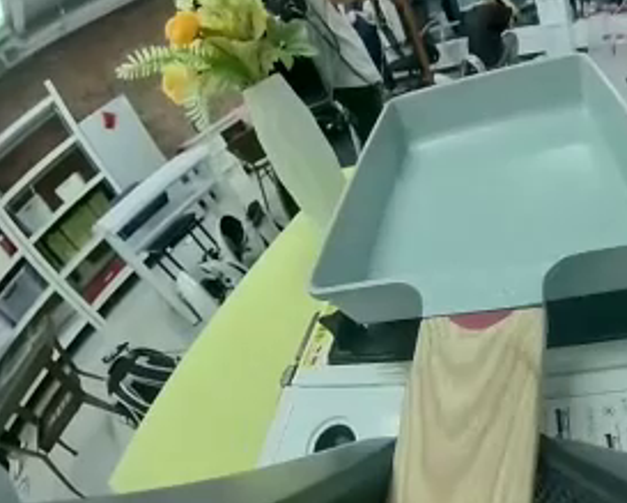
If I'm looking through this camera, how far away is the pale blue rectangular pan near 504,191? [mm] The depth is 169 mm.
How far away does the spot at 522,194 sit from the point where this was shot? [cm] About 15.9 cm from the camera.
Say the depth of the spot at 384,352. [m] About 0.174 m from the camera.
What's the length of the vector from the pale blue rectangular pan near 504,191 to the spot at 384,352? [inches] About 4.3 in.
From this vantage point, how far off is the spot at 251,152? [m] About 2.847 m.
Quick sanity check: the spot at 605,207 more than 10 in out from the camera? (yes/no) no
